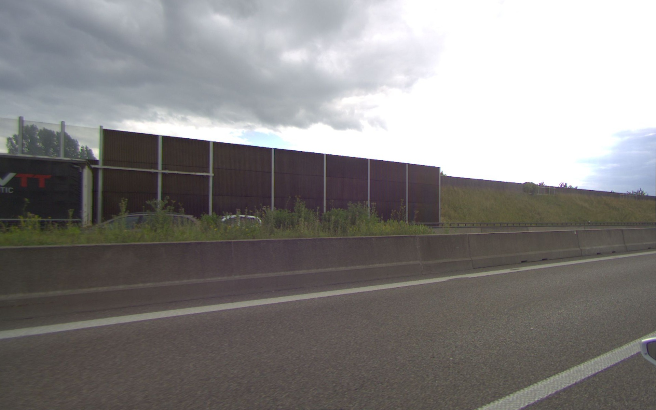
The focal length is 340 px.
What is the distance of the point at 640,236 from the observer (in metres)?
15.2

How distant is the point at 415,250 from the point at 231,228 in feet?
14.2

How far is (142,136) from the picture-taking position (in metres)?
23.4

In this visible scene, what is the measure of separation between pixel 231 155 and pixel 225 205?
3.83 metres

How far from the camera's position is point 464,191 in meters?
55.0

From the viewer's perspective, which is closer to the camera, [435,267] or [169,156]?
[435,267]

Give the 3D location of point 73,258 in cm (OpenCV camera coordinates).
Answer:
(-364, 69, 476)

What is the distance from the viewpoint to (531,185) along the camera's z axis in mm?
66695

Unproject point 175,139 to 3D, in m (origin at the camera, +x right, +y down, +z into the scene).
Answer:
(-11.31, -4.75, 24.48)

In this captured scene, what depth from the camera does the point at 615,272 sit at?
8645mm

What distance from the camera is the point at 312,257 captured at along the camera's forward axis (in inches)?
265

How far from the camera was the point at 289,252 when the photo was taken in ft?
21.3

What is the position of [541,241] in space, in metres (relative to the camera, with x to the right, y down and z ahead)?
(6.94, 1.09, 11.07)

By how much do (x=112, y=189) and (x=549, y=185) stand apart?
262 ft

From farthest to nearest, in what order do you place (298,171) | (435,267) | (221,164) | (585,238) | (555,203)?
1. (555,203)
2. (298,171)
3. (221,164)
4. (585,238)
5. (435,267)

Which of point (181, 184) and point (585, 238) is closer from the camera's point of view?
point (585, 238)

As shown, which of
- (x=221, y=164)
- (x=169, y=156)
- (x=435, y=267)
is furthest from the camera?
(x=221, y=164)

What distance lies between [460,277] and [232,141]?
22.7 metres

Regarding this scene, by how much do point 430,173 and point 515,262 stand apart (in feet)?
94.9

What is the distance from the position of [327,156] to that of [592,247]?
2178 cm

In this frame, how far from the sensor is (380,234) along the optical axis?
8.08 meters

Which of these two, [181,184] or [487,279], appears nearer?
[487,279]

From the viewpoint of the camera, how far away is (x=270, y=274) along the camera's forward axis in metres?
6.19
